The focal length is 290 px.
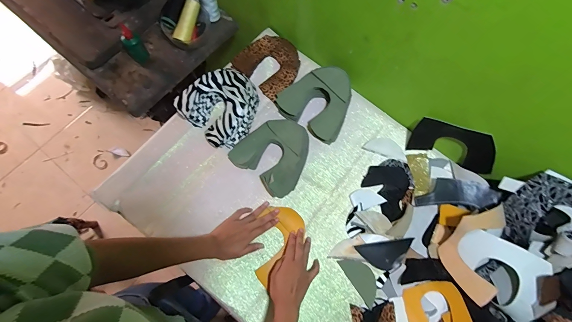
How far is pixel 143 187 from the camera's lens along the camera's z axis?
0.66 m

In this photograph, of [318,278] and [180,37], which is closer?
[318,278]

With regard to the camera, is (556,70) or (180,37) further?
(180,37)

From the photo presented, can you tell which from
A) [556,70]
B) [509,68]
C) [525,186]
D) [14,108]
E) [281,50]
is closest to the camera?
[556,70]

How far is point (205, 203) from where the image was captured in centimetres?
66.7

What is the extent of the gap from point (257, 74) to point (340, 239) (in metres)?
0.46

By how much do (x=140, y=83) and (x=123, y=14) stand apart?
0.20 meters

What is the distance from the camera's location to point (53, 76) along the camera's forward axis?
1.45m

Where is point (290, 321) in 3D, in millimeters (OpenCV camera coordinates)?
(8, 282, 511)

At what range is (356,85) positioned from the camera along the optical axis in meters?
0.76

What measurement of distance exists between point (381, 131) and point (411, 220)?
0.23 m

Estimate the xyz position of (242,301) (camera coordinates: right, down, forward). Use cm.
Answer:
(-9.1, 29.2, 60.8)

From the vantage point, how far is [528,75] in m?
0.46

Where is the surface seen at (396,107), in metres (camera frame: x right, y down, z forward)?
(0.272, -0.133, 0.716)

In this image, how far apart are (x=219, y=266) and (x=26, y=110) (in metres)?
1.45

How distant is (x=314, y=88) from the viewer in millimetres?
726

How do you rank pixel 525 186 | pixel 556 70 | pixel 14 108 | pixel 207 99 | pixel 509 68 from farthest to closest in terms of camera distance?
1. pixel 14 108
2. pixel 207 99
3. pixel 525 186
4. pixel 509 68
5. pixel 556 70

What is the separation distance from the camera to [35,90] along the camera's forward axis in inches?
57.69

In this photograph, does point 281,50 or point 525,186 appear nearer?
point 525,186

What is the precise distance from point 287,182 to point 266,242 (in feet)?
0.46

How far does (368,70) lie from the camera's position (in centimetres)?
69.4

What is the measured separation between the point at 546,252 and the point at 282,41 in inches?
29.72

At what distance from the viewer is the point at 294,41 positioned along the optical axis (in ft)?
2.61
